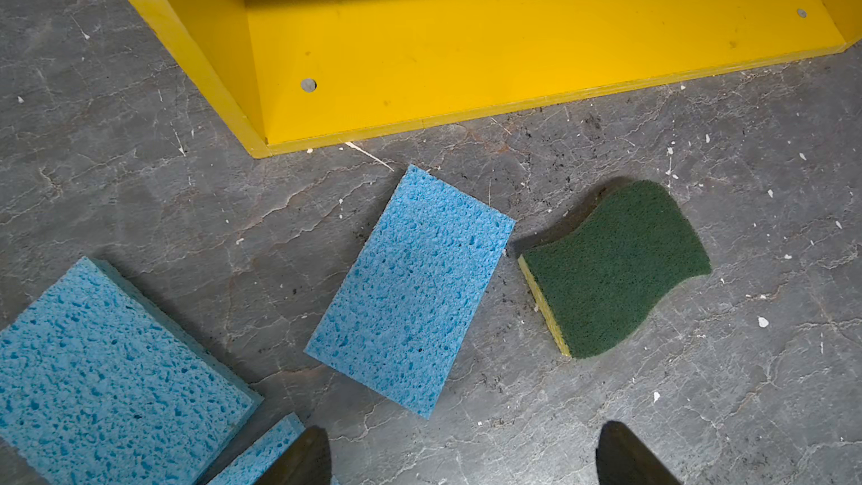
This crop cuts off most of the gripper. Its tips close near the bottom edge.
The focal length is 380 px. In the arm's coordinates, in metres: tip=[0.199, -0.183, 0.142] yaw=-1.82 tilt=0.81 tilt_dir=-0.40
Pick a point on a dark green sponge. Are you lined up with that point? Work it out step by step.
Dark green sponge: pixel (599, 277)
Where the gripper would land if lowered vertically: (433, 413)
Offset right in the image: about 0.098 m
Offset up in the image: about 0.070 m
Image right, in the arm's axes = (cos(yaw), sin(yaw)) = (cos(-1.82), sin(-1.82)) = (-0.247, -0.969)
Image up, in the arm's axes = (-sin(yaw), cos(yaw)) = (0.969, -0.247)
Move = offset right * image right + offset up * image up = 0.098 * (-0.247, -0.969) + 0.070 * (0.969, -0.247) = (0.044, -0.112) m
New position = tip + move = (0.199, -0.183) + (0.044, -0.112) = (0.243, -0.295) m
Distance to move = sqrt(0.044^2 + (-0.112)^2) = 0.120 m
Lined up (within 0.02 m)? 0.120 >= 0.02, so no
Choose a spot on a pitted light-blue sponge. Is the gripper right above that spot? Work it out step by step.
Pitted light-blue sponge: pixel (112, 402)
Where the gripper would land if lowered vertically: (433, 413)
Offset right in the image: about -0.159 m
Offset up in the image: about 0.007 m
Image right, in the arm's axes = (cos(yaw), sin(yaw)) = (cos(-1.82), sin(-1.82)) = (-0.247, -0.969)
Image up, in the arm's axes = (-sin(yaw), cos(yaw)) = (0.969, -0.247)
Move = offset right * image right + offset up * image up = -0.159 * (-0.247, -0.969) + 0.007 * (0.969, -0.247) = (0.046, 0.152) m
New position = tip + move = (0.199, -0.183) + (0.046, 0.152) = (0.245, -0.031) m
Distance to move = sqrt(0.046^2 + 0.152^2) = 0.159 m
Lined up (within 0.02 m)? 0.159 >= 0.02, so no
